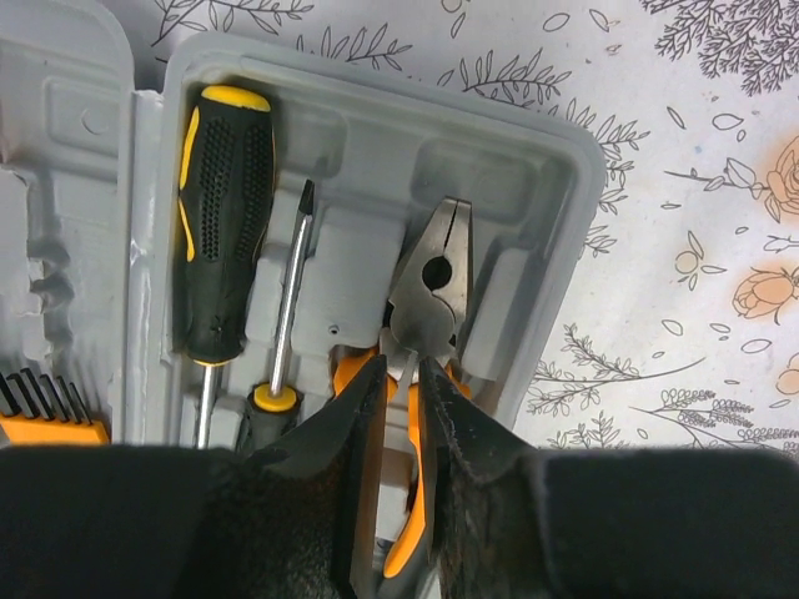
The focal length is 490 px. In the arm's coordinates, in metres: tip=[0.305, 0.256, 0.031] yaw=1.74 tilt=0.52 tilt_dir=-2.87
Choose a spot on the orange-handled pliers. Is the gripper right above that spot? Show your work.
Orange-handled pliers: at (431, 286)
Going straight down, the gripper lands at: (403, 354)
Error right in the image ≈ 0.008 m
Error up in the image ≈ 0.023 m
Image right, in the arm's axes = (cos(yaw), sin(yaw)) = (cos(1.74), sin(1.74)) = (-0.168, 0.986)
Image up, in the arm's axes = (-sin(yaw), cos(yaw)) = (-0.986, -0.168)
Move = error right × image right + error up × image up = 0.008 × (-0.168, 0.986) + 0.023 × (-0.986, -0.168) = (-0.024, 0.004) m
Goal = tip + move = (0.305, 0.256) + (-0.024, 0.004) = (0.281, 0.260) m
Distance to move = √((-0.024)² + 0.004²) = 0.024 m
Lined up (within 0.02 m)? 0.024 ≥ 0.02, so no
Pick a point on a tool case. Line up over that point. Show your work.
Tool case: at (387, 146)
Going straight down, the gripper lands at: (403, 354)
Error right in the image ≈ -0.005 m
Error up in the image ≈ 0.063 m
Image right, in the arm's axes = (cos(yaw), sin(yaw)) = (cos(1.74), sin(1.74)) = (-0.168, 0.986)
Image up, in the arm's axes = (-sin(yaw), cos(yaw)) = (-0.986, -0.168)
Move = error right × image right + error up × image up = -0.005 × (-0.168, 0.986) + 0.063 × (-0.986, -0.168) = (-0.061, -0.016) m
Goal = tip + move = (0.305, 0.256) + (-0.061, -0.016) = (0.244, 0.240) m
Distance to move = √((-0.061)² + (-0.016)²) = 0.063 m
Lined up before the move (within 0.02 m)? 0.063 ≥ 0.02, so no
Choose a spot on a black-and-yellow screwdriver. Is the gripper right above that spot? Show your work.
Black-and-yellow screwdriver: at (226, 196)
Going straight down, the gripper lands at: (403, 354)
Error right in the image ≈ -0.048 m
Error up in the image ≈ 0.051 m
Image right, in the arm's axes = (cos(yaw), sin(yaw)) = (cos(1.74), sin(1.74)) = (-0.168, 0.986)
Image up, in the arm's axes = (-sin(yaw), cos(yaw)) = (-0.986, -0.168)
Move = error right × image right + error up × image up = -0.048 × (-0.168, 0.986) + 0.051 × (-0.986, -0.168) = (-0.042, -0.056) m
Goal = tip + move = (0.305, 0.256) + (-0.042, -0.056) = (0.263, 0.200) m
Distance to move = √((-0.042)² + (-0.056)²) = 0.070 m
Lined up (within 0.02 m)? 0.070 ≥ 0.02, so no
